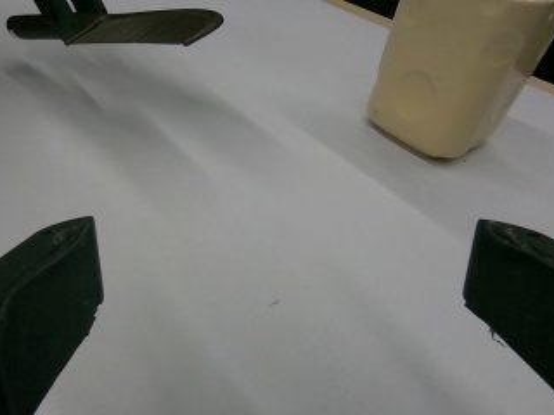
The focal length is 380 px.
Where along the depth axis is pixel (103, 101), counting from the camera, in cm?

29.0cm

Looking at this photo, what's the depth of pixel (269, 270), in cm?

19.3cm

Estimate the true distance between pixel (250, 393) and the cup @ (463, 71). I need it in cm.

21.8cm

